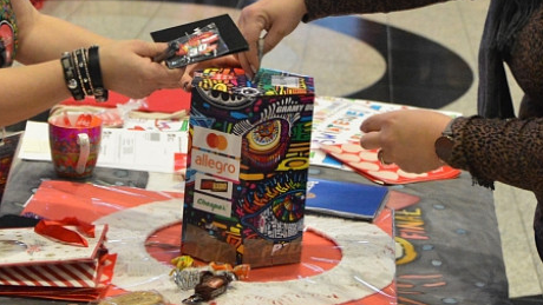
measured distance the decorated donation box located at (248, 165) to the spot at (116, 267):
0.28 metres
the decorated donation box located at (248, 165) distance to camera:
2.79 metres
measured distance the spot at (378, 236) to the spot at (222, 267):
0.34 metres
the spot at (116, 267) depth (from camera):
2.88 metres
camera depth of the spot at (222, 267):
2.84 metres
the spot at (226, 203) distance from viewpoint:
2.84 metres
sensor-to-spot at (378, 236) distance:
3.06 metres
